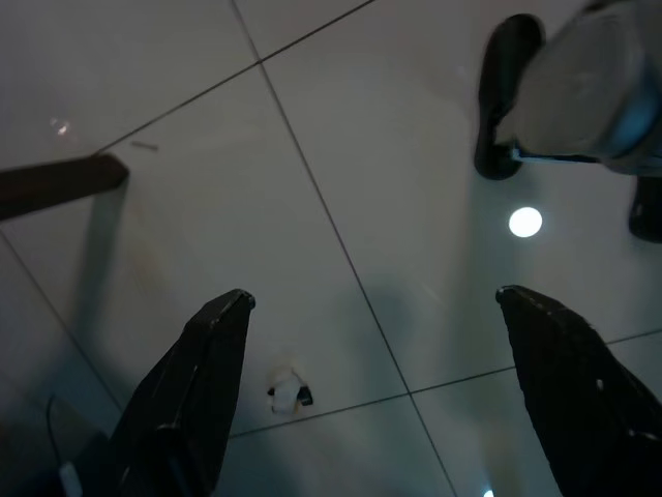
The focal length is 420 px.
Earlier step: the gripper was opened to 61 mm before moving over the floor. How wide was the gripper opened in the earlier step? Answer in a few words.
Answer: 61 mm
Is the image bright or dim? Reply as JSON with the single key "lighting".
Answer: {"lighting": "dim"}
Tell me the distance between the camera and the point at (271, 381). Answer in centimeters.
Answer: 78.2
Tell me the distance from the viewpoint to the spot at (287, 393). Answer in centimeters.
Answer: 76.5
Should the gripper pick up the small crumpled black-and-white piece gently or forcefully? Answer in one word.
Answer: Gently
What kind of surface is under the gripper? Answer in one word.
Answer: Tile
